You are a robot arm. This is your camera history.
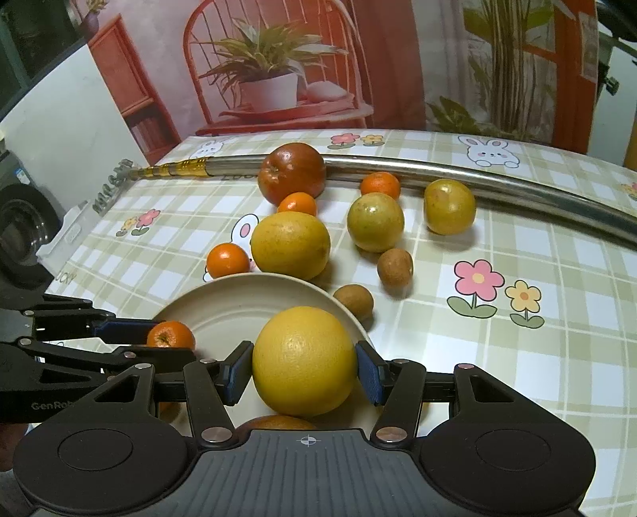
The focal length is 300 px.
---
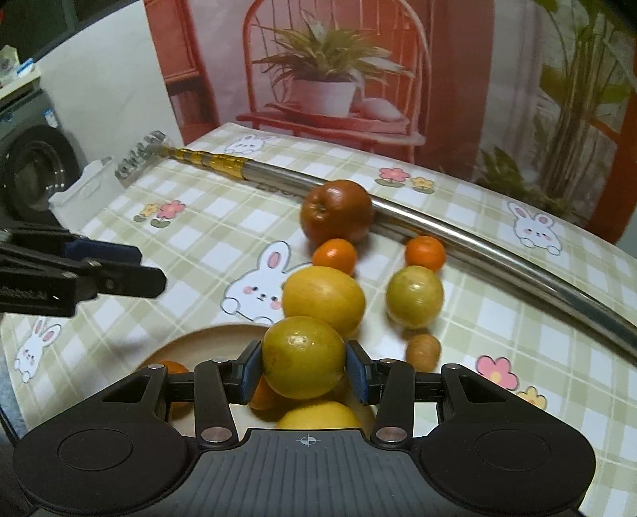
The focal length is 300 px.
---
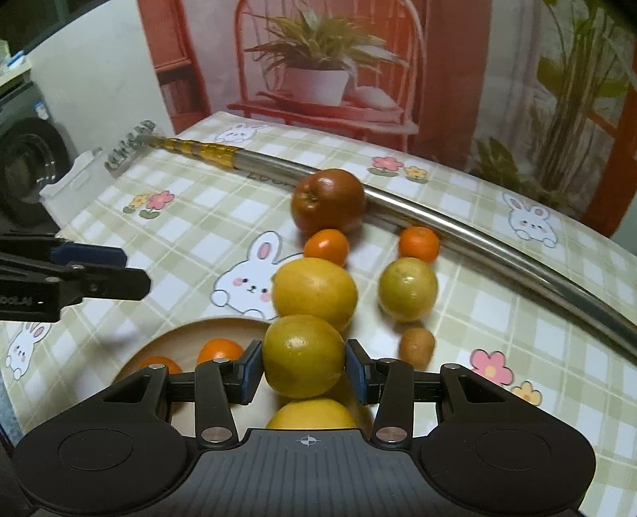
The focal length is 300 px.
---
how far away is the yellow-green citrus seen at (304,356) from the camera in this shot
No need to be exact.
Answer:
13 cm
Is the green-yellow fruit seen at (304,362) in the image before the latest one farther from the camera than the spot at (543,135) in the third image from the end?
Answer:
no
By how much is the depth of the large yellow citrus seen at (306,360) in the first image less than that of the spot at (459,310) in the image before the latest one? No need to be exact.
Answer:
11 cm
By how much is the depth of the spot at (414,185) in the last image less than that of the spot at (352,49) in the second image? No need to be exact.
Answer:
11 cm
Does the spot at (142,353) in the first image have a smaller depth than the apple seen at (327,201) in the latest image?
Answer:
yes
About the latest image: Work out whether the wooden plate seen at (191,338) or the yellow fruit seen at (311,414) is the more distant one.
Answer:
the wooden plate
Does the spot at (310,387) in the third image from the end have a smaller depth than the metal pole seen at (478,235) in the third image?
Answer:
yes
